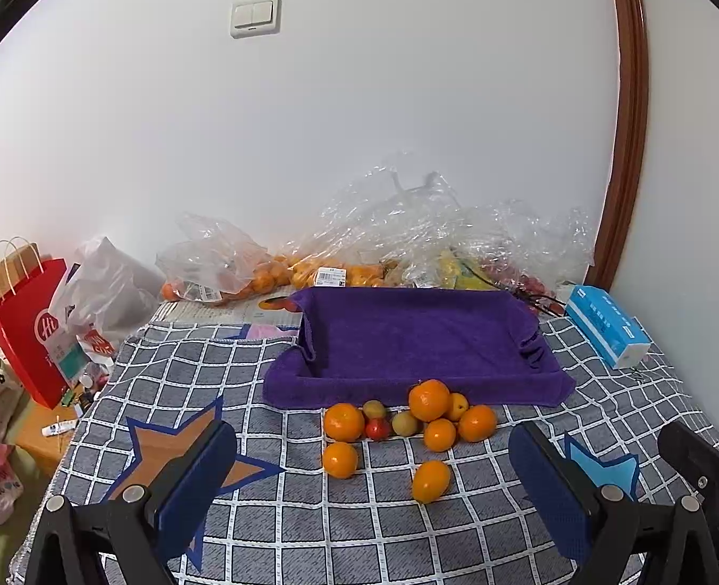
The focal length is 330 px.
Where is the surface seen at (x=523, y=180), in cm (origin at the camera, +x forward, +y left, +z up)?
(59.3, -33.3, 24.1)

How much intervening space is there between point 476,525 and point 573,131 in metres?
0.736

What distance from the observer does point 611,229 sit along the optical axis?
1.988 feet

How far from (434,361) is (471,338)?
0.266 feet

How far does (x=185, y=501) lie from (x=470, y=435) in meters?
0.290

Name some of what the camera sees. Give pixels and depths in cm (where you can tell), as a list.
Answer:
- red paper bag (28, 327)
- blue tissue pack (605, 325): 40.8 cm
- purple towel-lined tray (416, 332): 46.8 cm

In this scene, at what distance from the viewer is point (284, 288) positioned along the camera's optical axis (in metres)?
0.582

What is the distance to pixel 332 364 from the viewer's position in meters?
0.401

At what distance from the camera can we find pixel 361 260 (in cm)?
57.6

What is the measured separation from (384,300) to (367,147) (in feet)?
0.926

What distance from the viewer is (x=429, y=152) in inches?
22.23

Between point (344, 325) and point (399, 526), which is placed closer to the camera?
point (399, 526)

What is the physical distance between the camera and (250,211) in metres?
0.595

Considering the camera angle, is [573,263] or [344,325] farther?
[573,263]

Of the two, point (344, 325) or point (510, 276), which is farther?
point (510, 276)

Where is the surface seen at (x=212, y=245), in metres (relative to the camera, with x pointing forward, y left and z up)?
(0.427, 0.206, 0.070)

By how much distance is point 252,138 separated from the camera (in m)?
0.529

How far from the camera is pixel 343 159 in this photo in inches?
22.23
